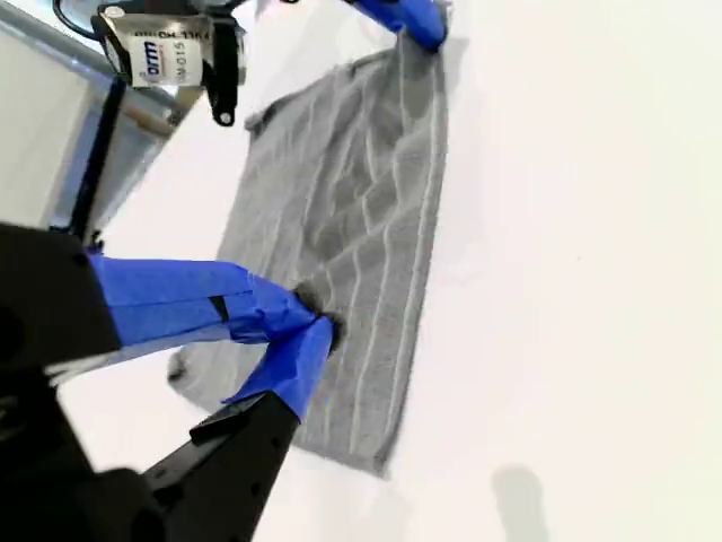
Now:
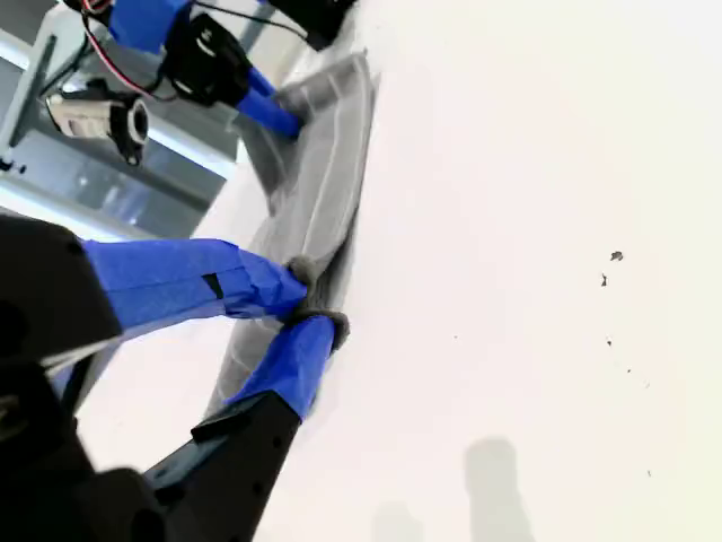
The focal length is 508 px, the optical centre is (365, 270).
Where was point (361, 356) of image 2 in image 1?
[450, 230]
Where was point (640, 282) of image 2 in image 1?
out of view
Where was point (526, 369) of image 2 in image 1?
[653, 282]
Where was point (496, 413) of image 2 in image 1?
[614, 317]
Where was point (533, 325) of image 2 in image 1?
[667, 239]
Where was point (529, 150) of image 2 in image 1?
[686, 32]
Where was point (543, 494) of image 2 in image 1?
[658, 396]
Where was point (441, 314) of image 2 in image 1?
[553, 205]
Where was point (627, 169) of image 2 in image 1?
out of view
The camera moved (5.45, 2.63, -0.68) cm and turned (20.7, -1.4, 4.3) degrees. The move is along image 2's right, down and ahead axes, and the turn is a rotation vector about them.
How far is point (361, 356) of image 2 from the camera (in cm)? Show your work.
Match in image 1: (450, 230)
Lens distortion: small
With the camera's turn undone = (450, 230) rotated by (-20.7, 1.4, -4.3) degrees = (470, 410)
Parallax in x = 470 - 361 = 109 px
Pixels from centre = 470 - 365 = 105 px
Depth = (focal length * move right - pixels from centre * move ahead) / parallax = (508 * 5.45 - 105 * (-0.68)) / 109 = (2768.6 - (-71.4)) / 109 = 2840 / 109 = 26.1 cm
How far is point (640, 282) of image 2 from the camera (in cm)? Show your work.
Match in image 1: out of view, so can't triangulate
Depth: about 15.4 cm
